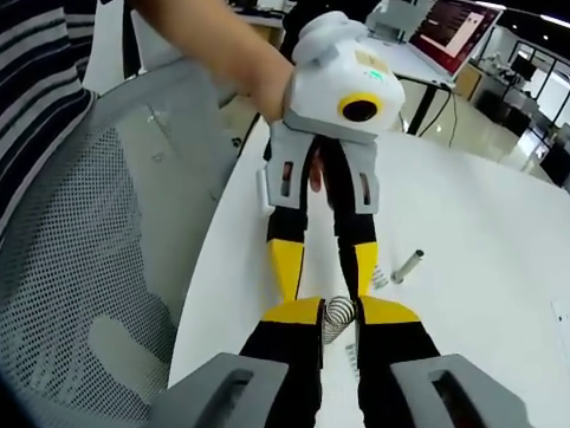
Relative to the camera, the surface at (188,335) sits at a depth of 21.0 cm.
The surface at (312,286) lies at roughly 26.1 cm from the camera.
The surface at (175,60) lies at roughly 24.1 cm from the camera.
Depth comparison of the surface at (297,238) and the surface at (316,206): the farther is the surface at (316,206).
